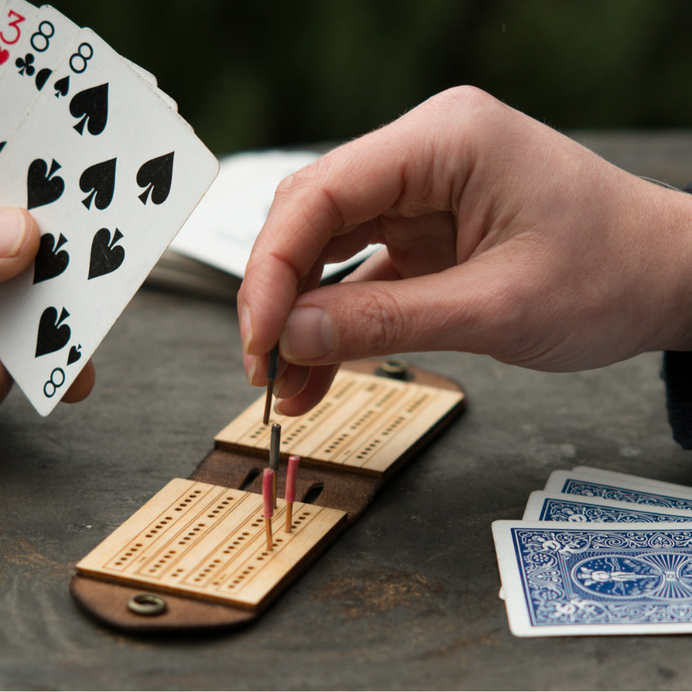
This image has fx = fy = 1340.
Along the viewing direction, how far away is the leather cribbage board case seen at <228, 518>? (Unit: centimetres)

41.5 cm

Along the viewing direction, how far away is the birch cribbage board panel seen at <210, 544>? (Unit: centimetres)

40.0 cm

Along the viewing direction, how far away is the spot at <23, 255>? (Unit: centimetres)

44.2 cm

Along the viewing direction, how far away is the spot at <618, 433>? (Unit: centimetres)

50.7 cm

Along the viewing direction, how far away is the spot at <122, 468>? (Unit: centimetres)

46.1 cm

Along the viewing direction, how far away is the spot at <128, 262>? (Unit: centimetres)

43.3 cm

